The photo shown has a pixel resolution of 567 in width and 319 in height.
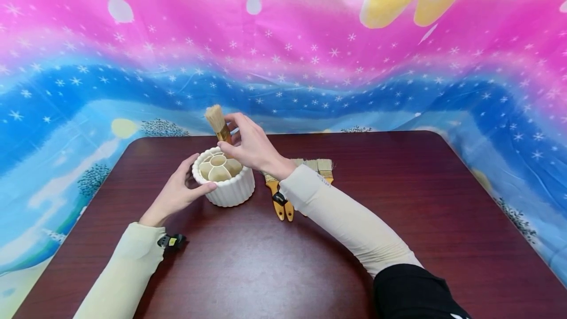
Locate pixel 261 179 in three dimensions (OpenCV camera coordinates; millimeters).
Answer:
(-50, 59, 553)

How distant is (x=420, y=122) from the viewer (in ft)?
2.150

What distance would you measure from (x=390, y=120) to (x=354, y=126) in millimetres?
110

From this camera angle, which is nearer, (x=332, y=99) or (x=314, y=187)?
(x=314, y=187)

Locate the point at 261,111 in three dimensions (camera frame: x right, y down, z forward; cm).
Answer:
(-5.0, -14.6, 57.1)

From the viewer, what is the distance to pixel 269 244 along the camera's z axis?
447 mm

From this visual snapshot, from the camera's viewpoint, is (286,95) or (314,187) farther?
(286,95)

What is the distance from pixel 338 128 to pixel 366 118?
0.293 ft

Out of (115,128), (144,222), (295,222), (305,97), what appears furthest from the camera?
(115,128)

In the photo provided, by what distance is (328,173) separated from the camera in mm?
563

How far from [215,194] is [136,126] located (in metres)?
0.409

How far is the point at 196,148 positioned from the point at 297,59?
0.458 meters

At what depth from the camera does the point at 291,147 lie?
0.647 m

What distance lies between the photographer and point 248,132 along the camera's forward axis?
1.182 feet

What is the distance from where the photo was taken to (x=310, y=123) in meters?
0.627

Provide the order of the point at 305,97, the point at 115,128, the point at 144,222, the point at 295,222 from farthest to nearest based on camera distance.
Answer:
1. the point at 115,128
2. the point at 305,97
3. the point at 295,222
4. the point at 144,222

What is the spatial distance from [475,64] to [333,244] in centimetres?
57.0

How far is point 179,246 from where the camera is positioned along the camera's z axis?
16.69 inches

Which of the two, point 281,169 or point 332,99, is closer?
point 281,169

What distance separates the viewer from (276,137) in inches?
27.28

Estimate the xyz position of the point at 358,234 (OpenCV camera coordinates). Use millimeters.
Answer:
(119, 126, 317)

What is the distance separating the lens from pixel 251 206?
50.4 centimetres

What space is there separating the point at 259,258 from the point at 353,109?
0.491 metres
